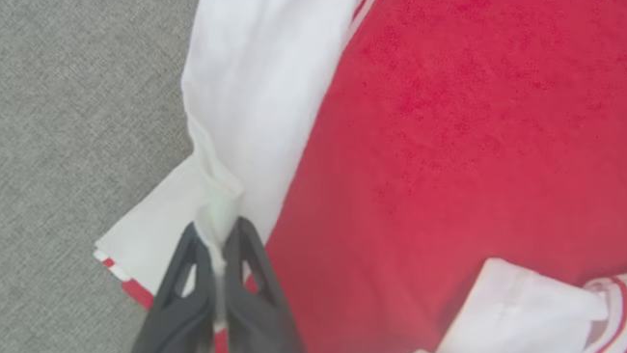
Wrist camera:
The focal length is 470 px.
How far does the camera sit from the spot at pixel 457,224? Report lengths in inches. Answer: About 7.8 in
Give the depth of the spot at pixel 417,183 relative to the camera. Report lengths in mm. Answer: About 197 mm
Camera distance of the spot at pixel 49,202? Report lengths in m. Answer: About 0.192 m
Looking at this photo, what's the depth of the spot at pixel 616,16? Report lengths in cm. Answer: About 21.1 cm
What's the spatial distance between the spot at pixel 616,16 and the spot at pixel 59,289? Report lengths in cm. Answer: About 25.9 cm
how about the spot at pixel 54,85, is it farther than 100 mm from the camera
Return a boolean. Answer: True
